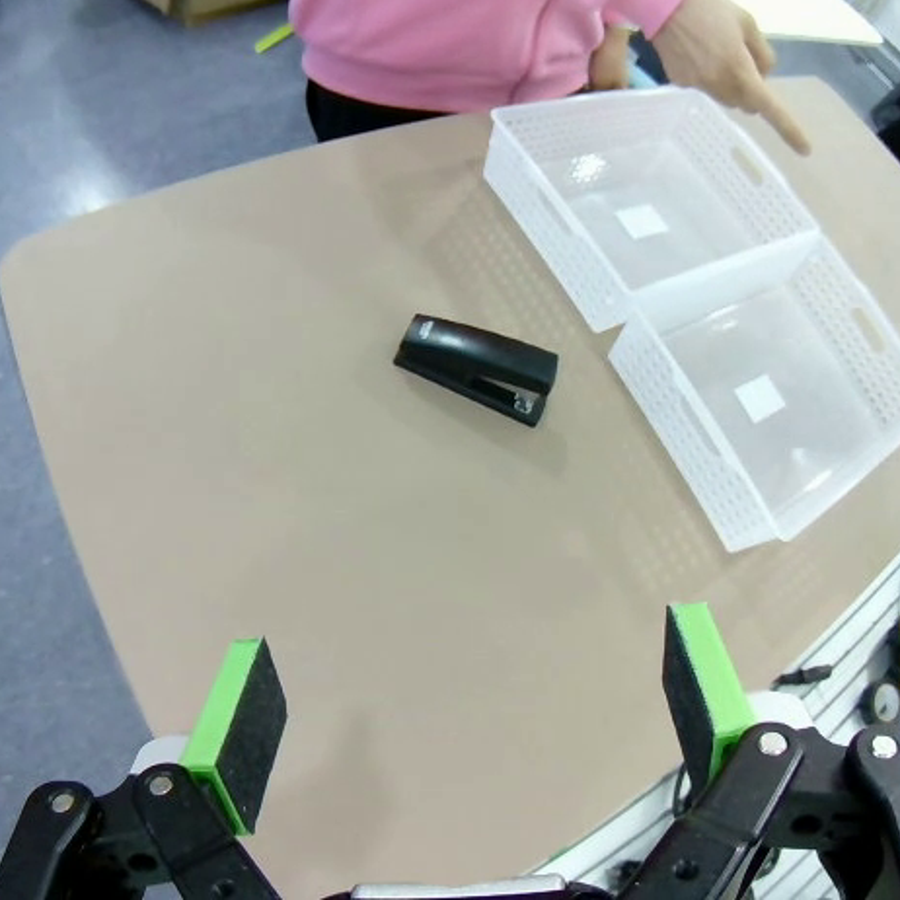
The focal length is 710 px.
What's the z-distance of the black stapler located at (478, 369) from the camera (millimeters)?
500
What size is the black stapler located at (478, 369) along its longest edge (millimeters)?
112
